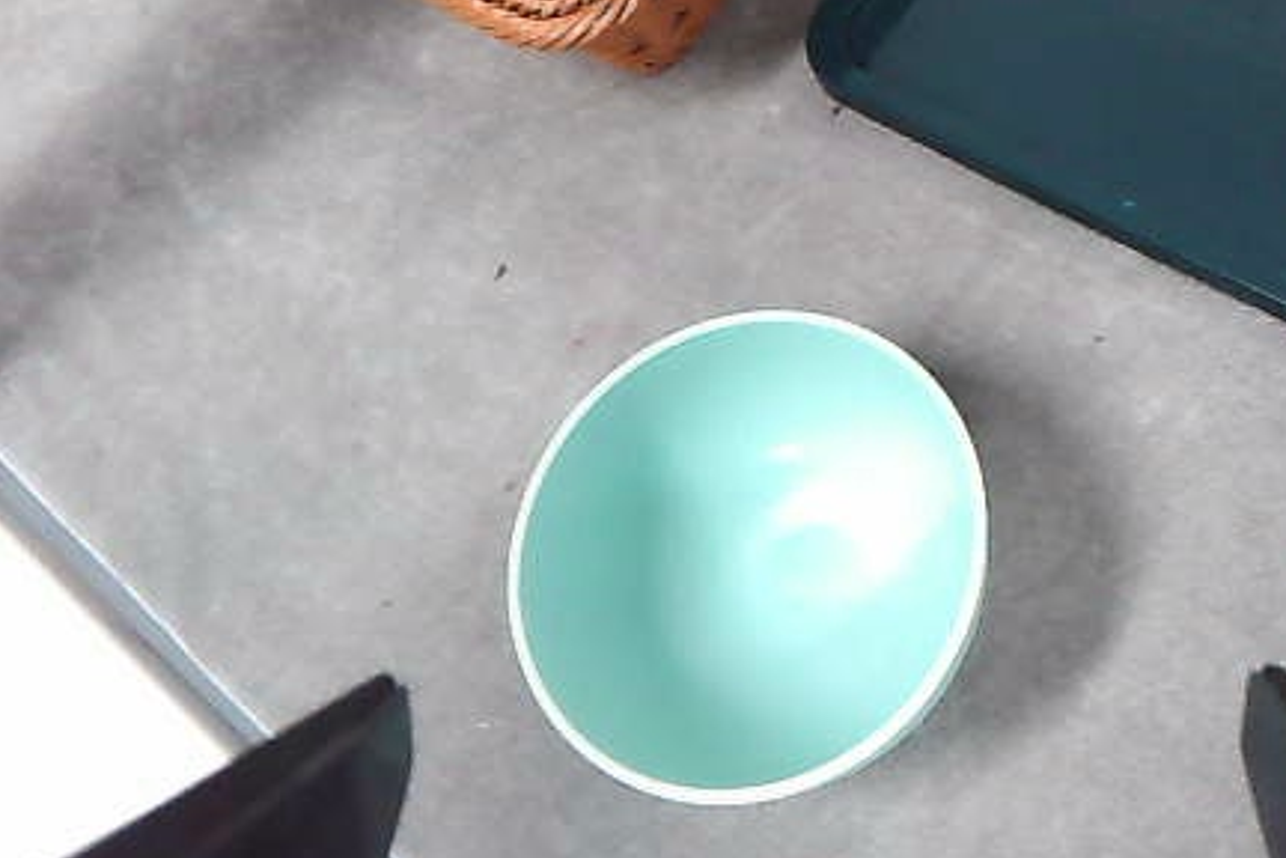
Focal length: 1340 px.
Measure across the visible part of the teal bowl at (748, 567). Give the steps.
Real span ≈ 12.1 cm
Opposite edges: (748, 314), (748, 802)
Apparent span = 802 - 314 = 488 px
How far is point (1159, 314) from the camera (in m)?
0.367
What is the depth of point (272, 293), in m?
0.468
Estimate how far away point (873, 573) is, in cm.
36.2
